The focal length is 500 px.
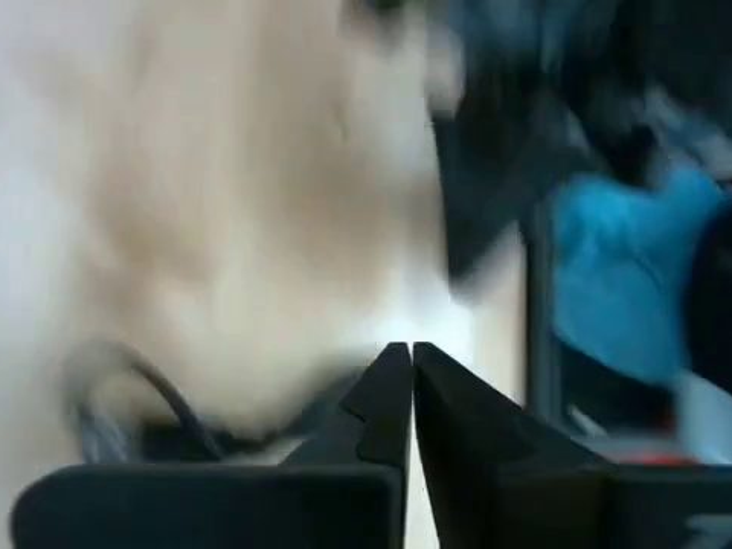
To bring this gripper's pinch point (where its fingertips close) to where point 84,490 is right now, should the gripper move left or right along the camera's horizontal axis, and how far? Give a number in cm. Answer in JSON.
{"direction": "left", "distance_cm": 2.8}

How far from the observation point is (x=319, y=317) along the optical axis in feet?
0.661

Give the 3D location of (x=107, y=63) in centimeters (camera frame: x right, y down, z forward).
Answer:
(-8.7, -7.1, 16.3)

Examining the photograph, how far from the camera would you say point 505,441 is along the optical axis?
0.203ft

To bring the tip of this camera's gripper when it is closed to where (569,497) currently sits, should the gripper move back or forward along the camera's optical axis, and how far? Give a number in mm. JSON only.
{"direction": "back", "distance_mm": 72}

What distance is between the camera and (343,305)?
0.690ft

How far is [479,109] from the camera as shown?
0.187 m

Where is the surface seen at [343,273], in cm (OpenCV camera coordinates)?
(-1.0, 0.0, 21.3)

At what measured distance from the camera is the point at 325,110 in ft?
0.723

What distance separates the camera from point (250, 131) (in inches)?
7.67

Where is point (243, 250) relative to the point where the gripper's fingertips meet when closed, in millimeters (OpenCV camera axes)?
(-54, -29, 75)

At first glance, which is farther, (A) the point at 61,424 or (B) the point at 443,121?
(B) the point at 443,121

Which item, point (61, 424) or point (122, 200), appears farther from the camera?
point (122, 200)

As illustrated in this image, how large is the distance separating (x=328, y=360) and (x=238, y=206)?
0.071 m

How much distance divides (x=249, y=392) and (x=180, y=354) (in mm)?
29

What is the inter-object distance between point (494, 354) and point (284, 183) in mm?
148

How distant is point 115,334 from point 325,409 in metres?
0.084

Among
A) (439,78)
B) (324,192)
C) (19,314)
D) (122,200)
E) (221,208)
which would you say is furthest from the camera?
(439,78)

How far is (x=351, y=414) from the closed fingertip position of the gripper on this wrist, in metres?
0.040

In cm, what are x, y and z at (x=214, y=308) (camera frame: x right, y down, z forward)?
(-5.4, 1.2, 17.5)

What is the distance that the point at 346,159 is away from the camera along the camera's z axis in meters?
0.224

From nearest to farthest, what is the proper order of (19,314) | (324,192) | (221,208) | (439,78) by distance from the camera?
(19,314)
(221,208)
(324,192)
(439,78)

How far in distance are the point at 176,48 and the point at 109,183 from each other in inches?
2.35

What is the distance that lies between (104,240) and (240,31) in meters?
0.103

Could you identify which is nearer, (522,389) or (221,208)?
(221,208)

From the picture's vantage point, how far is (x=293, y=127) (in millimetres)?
208

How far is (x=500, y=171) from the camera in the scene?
18.9cm
